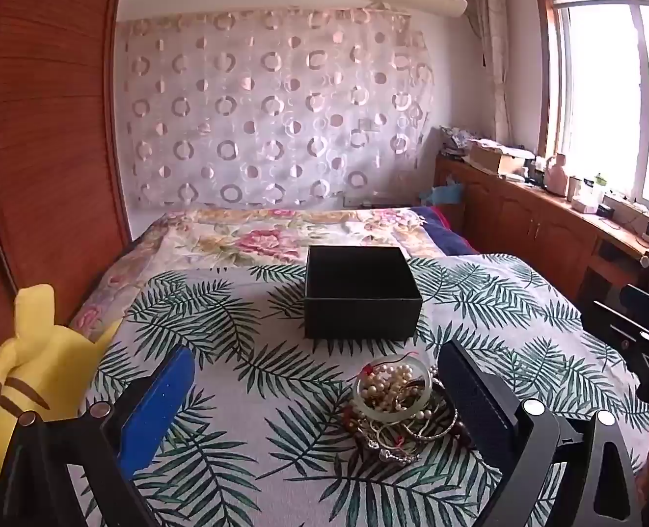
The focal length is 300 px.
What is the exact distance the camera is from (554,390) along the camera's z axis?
0.245m

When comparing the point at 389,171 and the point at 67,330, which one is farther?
the point at 389,171

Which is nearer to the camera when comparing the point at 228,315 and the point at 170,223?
the point at 228,315

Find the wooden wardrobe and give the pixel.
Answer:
(47, 122)

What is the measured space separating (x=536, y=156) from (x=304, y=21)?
1.825m

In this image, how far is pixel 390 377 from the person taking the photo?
0.277 metres

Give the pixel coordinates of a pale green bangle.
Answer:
[391,392]

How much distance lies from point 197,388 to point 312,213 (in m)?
1.301

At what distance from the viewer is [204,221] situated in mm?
1343

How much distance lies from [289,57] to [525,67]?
1697 mm

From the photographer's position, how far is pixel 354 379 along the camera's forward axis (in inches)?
11.28

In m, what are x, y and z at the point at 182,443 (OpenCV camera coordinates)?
(-0.122, 0.157, 0.206)

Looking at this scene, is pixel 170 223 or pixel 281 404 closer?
pixel 281 404

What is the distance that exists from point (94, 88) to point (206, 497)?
1.315 metres

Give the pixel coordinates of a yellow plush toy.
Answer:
[38, 368]

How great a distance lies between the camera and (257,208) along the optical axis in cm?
218.8

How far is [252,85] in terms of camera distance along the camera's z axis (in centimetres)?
176.4

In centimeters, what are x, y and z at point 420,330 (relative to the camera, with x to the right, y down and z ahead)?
(11.7, 8.2, 34.9)

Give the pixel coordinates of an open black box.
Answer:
(362, 294)

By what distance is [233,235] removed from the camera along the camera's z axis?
1.293 meters

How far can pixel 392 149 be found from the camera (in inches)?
83.32
